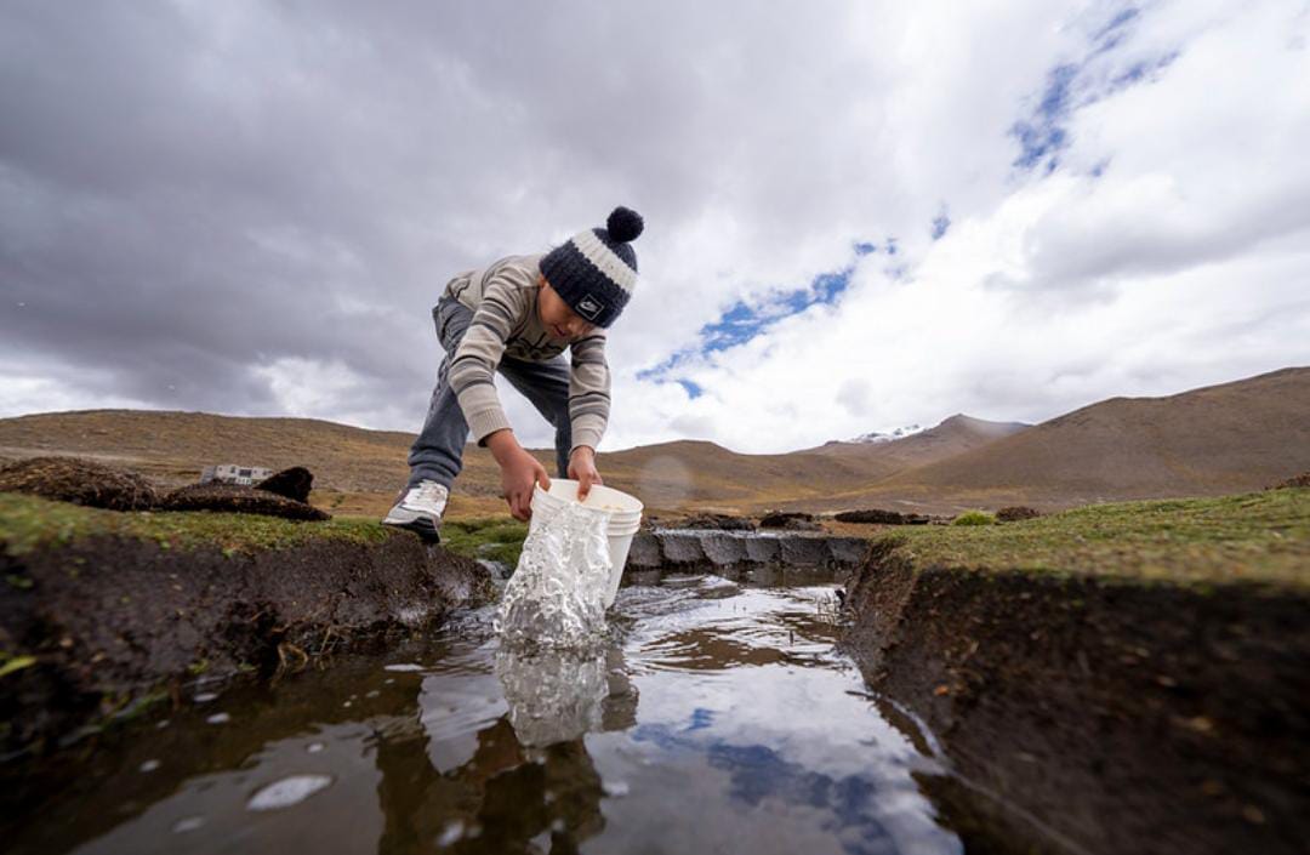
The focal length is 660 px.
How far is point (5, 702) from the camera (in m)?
0.667
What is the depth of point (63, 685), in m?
0.713
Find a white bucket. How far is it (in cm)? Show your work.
Pixel: (618, 520)
Edges: (560, 478), (626, 562)
Span in pixels = sqrt((626 - 560)**2 + (562 - 478)**2) = 107 px
True span ~ 22.9 cm
Distance from the camera = focal length * true span / span in pixels = 660 * 22.9 / 107 = 141.3 cm
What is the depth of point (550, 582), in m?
1.239
